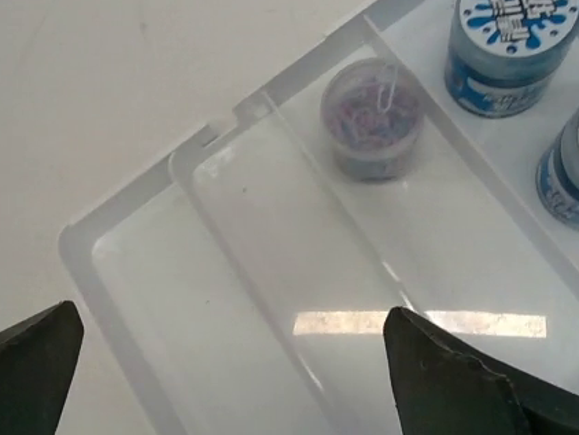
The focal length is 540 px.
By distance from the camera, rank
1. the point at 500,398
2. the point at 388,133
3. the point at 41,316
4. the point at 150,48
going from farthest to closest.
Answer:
the point at 150,48, the point at 388,133, the point at 41,316, the point at 500,398

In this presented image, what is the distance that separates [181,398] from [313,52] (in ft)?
0.805

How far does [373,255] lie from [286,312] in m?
0.068

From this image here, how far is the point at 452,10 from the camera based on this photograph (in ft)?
1.245

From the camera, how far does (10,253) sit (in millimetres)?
407

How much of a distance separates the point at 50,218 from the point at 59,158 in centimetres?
4.9

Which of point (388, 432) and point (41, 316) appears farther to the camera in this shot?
point (388, 432)

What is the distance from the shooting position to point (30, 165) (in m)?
0.423

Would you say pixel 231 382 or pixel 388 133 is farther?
pixel 231 382

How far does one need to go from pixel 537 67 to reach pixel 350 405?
219 millimetres

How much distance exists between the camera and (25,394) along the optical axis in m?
0.111

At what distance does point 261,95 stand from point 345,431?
8.77 inches

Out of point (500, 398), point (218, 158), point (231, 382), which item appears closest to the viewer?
point (500, 398)

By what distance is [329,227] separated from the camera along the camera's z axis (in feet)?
1.181

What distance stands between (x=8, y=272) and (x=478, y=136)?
0.356m

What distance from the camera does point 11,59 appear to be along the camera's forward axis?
0.453m

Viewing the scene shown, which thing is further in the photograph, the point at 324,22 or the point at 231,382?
the point at 324,22

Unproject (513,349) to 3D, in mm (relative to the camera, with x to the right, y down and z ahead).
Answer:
(132, 78, 320)

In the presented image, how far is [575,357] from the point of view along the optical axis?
0.313 metres

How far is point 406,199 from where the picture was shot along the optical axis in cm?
35.5

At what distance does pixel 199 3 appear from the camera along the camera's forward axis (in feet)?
1.403

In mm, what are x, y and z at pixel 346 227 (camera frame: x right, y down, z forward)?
(37, 7, 358)

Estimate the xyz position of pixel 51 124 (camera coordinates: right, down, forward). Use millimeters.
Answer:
(-193, -75, 428)
